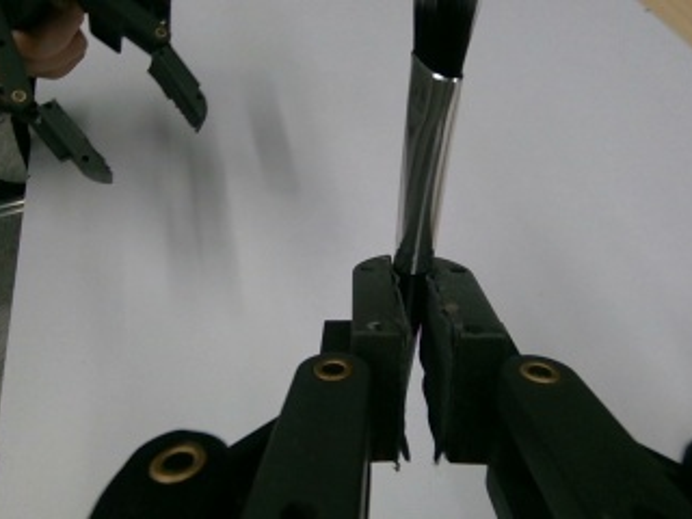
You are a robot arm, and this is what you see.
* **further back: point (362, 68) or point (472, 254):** Point (362, 68).
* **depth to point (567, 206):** 28.0 centimetres.
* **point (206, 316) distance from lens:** 27.2 centimetres.
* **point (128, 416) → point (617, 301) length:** 26.4 centimetres.
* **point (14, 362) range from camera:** 27.3 centimetres.
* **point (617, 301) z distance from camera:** 24.5 centimetres.
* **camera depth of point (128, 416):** 24.7 centimetres.
